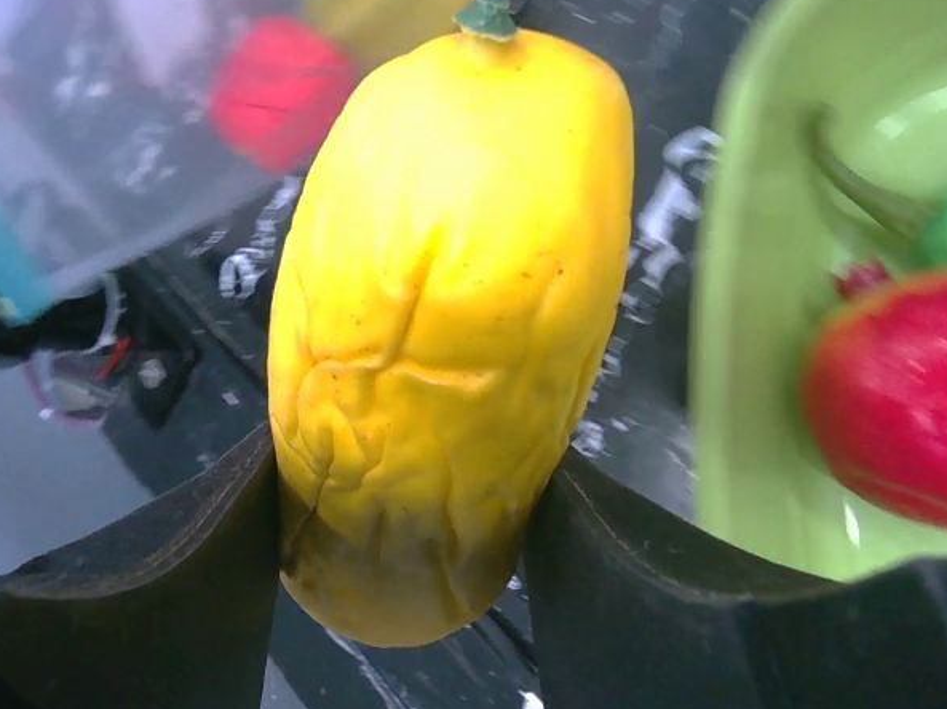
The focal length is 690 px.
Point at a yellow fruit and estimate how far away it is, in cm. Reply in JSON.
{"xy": [455, 254], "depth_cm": 8.1}
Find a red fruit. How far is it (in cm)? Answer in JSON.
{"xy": [946, 377], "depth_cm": 17.9}
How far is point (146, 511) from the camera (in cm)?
9.3
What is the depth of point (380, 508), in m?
0.102
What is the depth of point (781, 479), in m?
0.233
